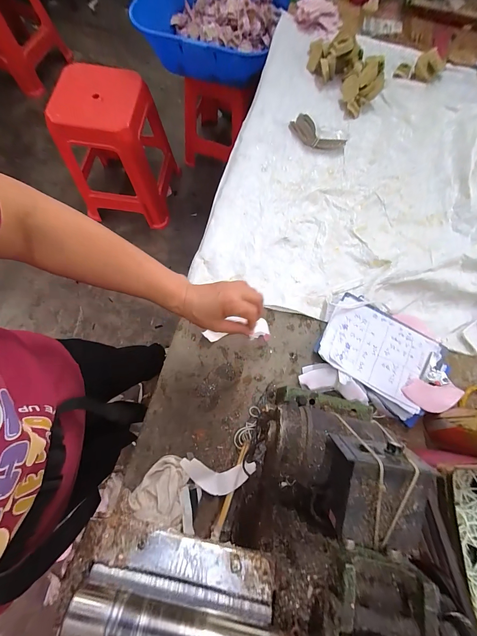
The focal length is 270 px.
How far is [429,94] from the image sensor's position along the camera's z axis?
746 mm

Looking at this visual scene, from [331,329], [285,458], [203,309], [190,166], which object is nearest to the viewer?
[285,458]

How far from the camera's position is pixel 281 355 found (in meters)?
0.527

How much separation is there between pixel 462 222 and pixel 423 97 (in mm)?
403

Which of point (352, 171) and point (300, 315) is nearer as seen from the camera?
point (300, 315)

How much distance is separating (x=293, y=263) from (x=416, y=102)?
2.016ft

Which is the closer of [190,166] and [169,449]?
[169,449]

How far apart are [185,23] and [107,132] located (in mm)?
600

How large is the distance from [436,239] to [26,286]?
158.3cm

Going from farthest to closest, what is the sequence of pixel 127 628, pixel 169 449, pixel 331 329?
pixel 331 329 → pixel 169 449 → pixel 127 628

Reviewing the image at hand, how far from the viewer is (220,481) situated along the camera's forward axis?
1.477 feet

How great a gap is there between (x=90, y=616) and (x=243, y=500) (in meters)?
0.276

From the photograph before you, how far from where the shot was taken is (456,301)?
22.41 inches

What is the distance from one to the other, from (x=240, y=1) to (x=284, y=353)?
3.992 ft

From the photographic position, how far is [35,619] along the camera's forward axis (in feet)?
2.938

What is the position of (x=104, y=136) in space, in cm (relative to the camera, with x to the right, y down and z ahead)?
(-46.8, -63.6, 94.5)

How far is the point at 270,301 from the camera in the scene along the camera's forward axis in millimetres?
549

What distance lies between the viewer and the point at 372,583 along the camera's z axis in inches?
9.89

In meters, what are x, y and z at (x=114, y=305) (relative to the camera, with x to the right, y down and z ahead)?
(-0.574, -0.057, 1.245)

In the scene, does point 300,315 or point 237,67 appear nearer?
point 300,315

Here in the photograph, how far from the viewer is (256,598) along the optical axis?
243mm

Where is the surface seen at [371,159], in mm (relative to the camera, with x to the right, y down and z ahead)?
(335, -399, 679)

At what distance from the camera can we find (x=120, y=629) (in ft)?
0.661
